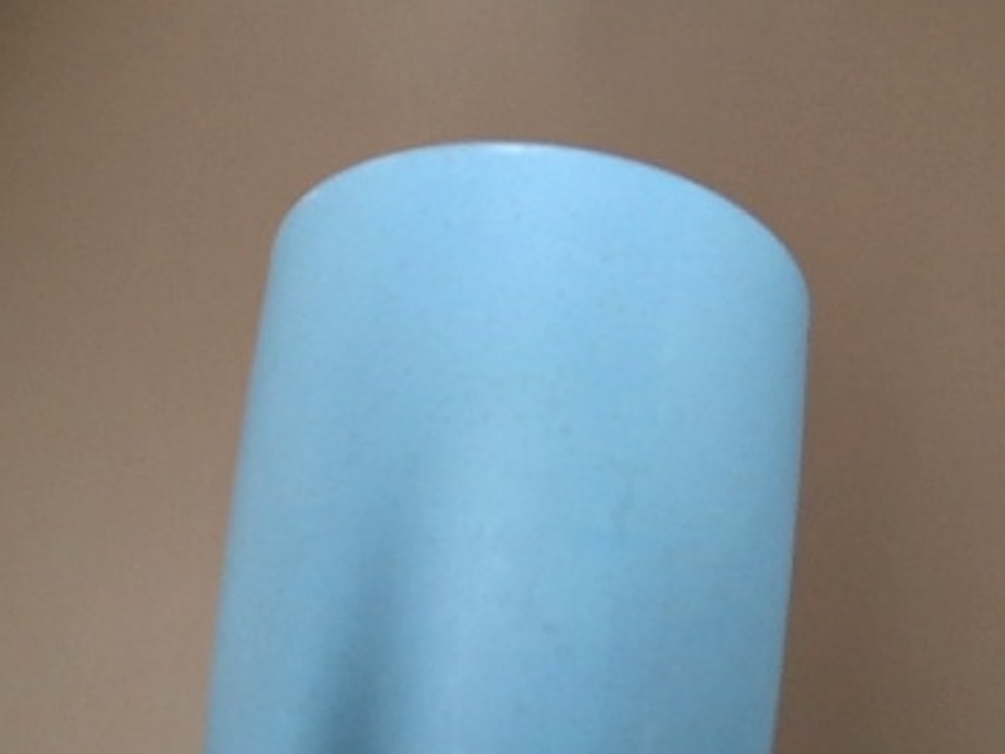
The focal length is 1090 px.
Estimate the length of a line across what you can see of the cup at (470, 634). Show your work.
Real size ≈ 6.2 cm
Opposite edges: (219, 611), (783, 663)
Apparent size = √((783 - 219)² + (663 - 611)²) = 566 px
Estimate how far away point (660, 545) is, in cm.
10.7
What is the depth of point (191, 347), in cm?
48.7
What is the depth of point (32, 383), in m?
0.47
